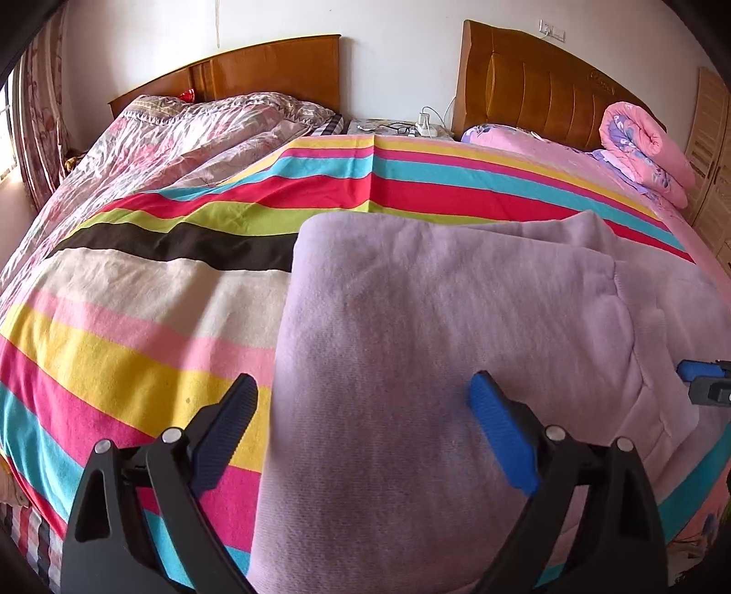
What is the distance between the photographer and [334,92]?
45.69 inches

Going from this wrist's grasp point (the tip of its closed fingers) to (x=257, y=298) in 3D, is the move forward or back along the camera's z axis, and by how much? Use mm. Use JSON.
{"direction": "forward", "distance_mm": 45}

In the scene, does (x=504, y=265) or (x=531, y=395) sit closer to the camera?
(x=531, y=395)

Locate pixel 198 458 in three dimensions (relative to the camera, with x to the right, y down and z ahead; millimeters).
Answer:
(-47, 45, 61)

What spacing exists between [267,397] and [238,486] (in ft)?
0.17

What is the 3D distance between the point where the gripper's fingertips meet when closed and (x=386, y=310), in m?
0.03

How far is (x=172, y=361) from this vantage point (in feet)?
0.45

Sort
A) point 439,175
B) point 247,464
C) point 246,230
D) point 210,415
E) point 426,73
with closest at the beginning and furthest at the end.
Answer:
point 210,415, point 247,464, point 246,230, point 439,175, point 426,73

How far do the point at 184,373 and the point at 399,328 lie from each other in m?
0.12

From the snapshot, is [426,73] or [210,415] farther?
[426,73]

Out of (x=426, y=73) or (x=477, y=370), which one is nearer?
(x=477, y=370)

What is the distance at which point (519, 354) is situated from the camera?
12.5cm

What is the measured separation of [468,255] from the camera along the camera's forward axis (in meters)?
0.16

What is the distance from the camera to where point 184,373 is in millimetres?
136

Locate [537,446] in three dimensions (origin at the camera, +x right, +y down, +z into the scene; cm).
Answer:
(5.1, 4.3, 6.2)

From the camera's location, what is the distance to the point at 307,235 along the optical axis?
170 mm

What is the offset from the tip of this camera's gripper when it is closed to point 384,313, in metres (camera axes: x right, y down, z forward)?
(0.010, -0.028, 0.000)

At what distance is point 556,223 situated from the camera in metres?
0.21

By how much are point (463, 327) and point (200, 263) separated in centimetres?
18.4

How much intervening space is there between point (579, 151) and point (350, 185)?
1.56 m

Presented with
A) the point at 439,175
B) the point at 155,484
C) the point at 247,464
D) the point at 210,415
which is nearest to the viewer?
the point at 155,484

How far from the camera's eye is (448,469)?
9.2cm

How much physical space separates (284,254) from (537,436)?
7.56 inches

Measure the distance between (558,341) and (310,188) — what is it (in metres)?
0.26

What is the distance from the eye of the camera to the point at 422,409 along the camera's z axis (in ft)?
0.35

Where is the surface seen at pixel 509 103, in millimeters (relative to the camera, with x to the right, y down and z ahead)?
(735, -985, 1027)

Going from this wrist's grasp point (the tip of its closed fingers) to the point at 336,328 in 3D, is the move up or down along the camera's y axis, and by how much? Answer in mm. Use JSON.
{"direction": "up", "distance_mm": 22}
